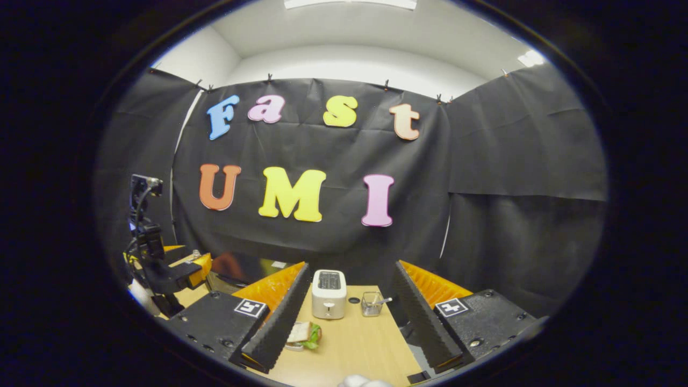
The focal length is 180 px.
In the real scene, the surface at (237, 89) and the surface at (290, 102) are separated by 46cm, point to point.
Going straight from the surface at (425, 203) to the surface at (367, 181) covers 36cm.
Of the surface at (471, 279) and the surface at (237, 89), the more remote from the camera is the surface at (237, 89).
The distance between the lens and the surface at (425, 203) is 90cm.
The distance of the surface at (423, 231) from the surface at (409, 209) is about 17cm.
